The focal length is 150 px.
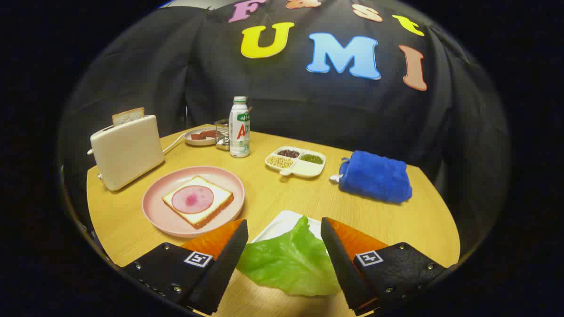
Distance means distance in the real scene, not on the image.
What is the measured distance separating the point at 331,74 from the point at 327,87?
78 millimetres

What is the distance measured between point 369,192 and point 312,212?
13.7 centimetres

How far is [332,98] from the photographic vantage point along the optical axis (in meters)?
0.58

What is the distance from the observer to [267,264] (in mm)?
131

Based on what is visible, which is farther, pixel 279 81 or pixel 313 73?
pixel 279 81

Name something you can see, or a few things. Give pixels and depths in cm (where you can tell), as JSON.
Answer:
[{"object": "lettuce leaf", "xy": [289, 260], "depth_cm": 13.6}, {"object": "pink plate", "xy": [159, 216]}, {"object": "toaster", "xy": [126, 151]}, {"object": "white tray", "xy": [277, 225], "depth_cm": 20.4}]

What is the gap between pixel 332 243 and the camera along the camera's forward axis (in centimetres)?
9.5

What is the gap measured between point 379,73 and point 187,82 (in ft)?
3.82

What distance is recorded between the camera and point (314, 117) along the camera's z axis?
0.65 metres

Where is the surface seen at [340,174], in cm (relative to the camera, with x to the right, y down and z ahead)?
(14.0, 4.5, 34.5)

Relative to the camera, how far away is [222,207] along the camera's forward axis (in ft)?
0.75

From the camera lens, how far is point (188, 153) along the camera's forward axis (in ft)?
1.52

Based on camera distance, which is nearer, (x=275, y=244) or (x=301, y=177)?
(x=275, y=244)

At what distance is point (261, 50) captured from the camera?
57.8 cm

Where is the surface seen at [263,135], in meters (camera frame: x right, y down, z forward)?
(-0.081, -0.119, 0.665)

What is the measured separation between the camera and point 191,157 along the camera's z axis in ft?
1.42

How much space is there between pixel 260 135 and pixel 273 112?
157mm
